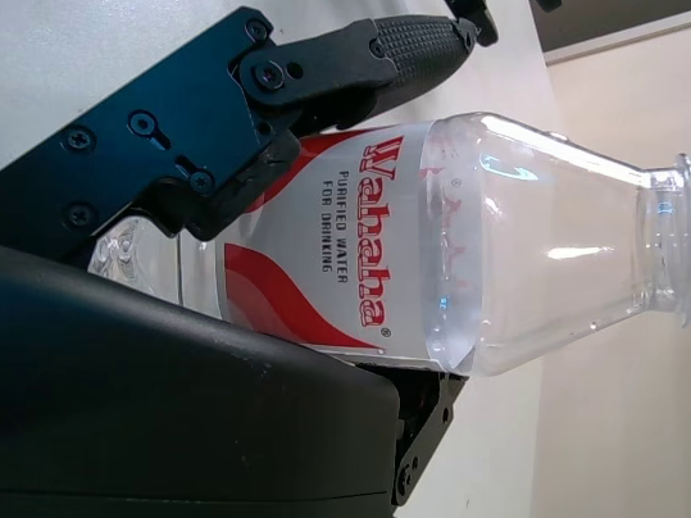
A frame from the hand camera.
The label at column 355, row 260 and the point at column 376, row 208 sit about 10 millimeters from each other.
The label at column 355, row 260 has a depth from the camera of 94 millimeters.
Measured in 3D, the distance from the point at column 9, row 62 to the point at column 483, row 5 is 366 millimeters.
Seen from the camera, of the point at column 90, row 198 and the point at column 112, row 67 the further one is the point at column 112, row 67.
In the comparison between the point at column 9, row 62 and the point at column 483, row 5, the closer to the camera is the point at column 9, row 62.
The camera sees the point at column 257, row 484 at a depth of 65 millimeters.
